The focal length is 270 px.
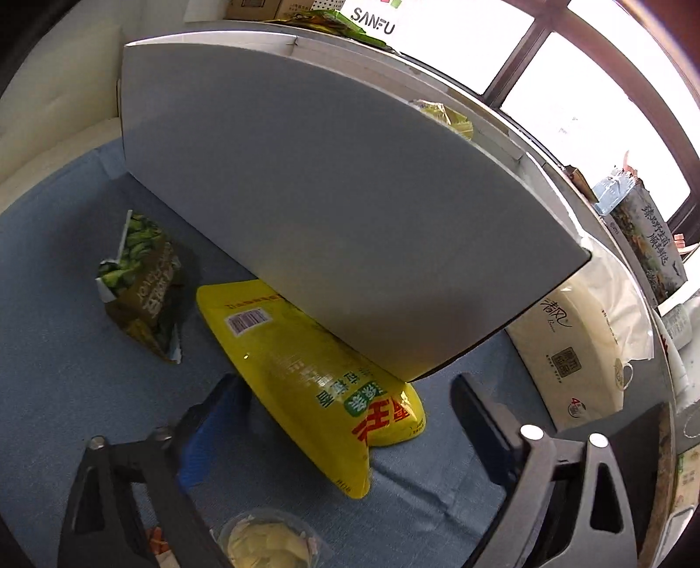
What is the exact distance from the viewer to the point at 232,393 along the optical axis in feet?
0.317

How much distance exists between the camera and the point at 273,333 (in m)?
0.123

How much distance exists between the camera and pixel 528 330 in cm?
19.1

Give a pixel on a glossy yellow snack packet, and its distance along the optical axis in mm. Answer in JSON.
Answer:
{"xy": [306, 372], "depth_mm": 115}

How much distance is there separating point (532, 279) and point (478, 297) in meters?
0.022

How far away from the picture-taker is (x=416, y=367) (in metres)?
0.132

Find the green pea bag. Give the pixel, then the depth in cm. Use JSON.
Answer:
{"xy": [140, 280], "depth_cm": 9.3}

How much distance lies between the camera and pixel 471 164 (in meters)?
0.062

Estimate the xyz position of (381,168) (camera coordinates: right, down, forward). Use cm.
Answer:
(1.1, -4.2, 7.6)

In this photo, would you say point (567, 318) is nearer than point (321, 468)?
No

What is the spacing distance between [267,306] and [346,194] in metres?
0.075

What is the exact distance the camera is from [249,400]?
0.116 m

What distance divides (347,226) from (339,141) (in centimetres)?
3.2

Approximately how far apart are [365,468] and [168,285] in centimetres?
12.3

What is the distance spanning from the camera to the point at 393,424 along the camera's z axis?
0.121 metres

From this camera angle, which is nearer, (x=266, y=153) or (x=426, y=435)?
(x=266, y=153)

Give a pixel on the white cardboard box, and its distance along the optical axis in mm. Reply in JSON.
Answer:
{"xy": [328, 197], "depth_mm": 92}

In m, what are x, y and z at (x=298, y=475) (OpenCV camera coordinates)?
(-0.022, 0.082, 0.107)

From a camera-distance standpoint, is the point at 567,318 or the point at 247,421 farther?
the point at 567,318

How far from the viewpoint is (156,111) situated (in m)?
0.097
